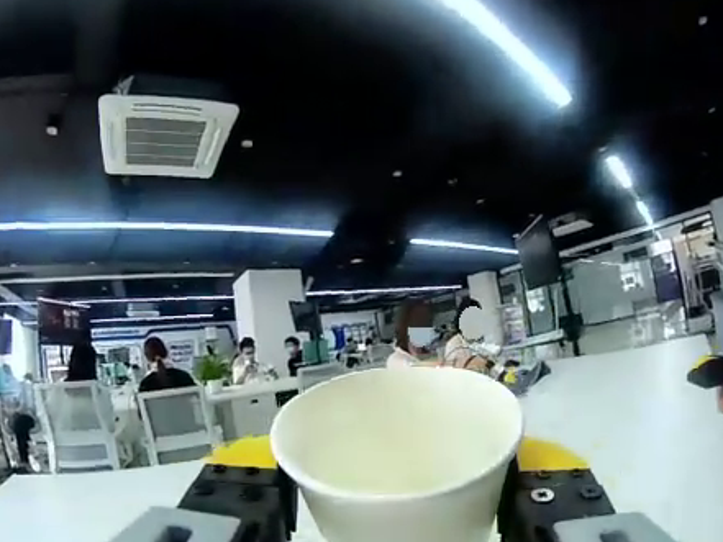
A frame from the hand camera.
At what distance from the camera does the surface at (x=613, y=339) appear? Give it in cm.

466.3

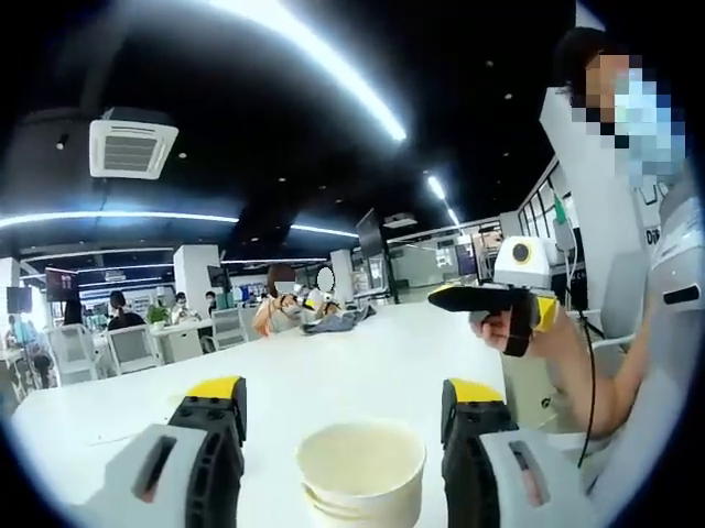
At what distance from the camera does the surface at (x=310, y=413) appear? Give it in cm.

39.1

